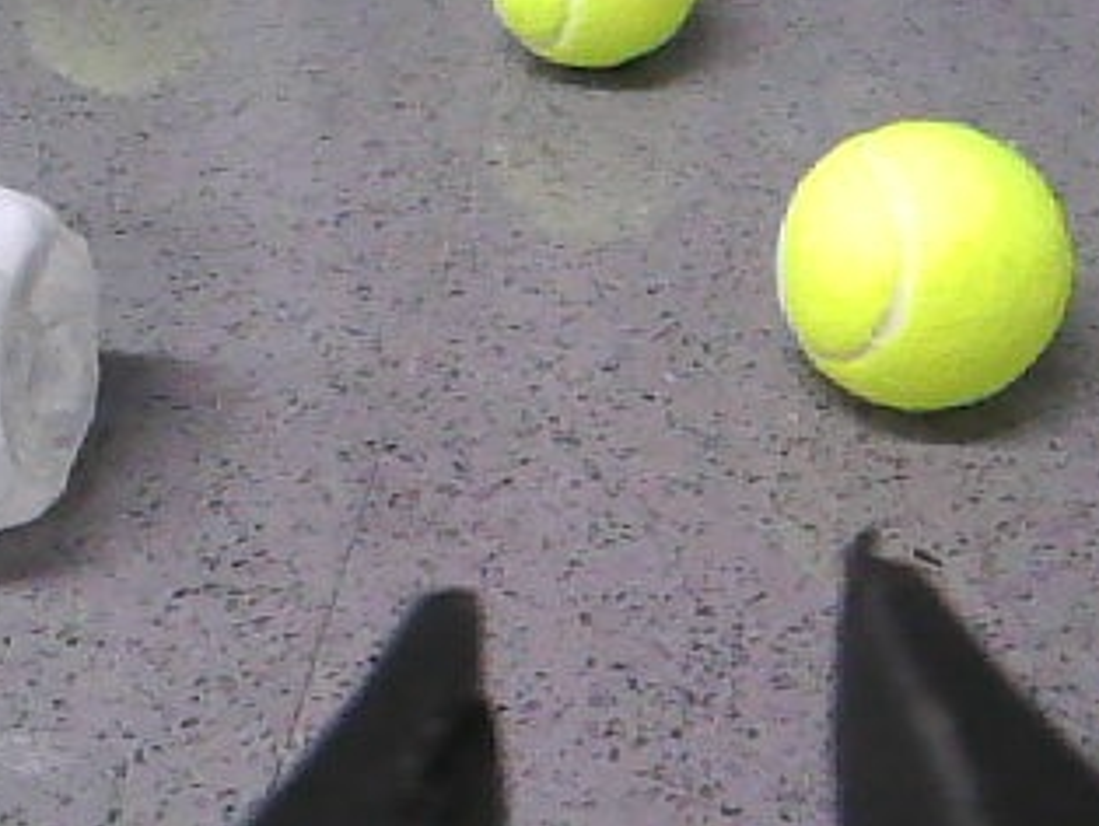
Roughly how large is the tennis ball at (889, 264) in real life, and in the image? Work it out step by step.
Real span: about 6.5 cm
Edge pixels: (778, 264), (1072, 264)
Span in pixels = 1072 - 778 = 294 px
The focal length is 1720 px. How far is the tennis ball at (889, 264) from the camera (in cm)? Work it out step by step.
Distance from the camera = focal length * real span / span in pixels = 1720 * 6.5 / 294 = 38.0 cm
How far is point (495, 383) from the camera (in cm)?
41.1
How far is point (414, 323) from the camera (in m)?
0.431
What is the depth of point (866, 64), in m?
0.550
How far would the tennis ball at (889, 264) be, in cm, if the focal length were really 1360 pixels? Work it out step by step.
Distance from the camera = focal length * real span / span in pixels = 1360 * 6.5 / 294 = 30.1 cm
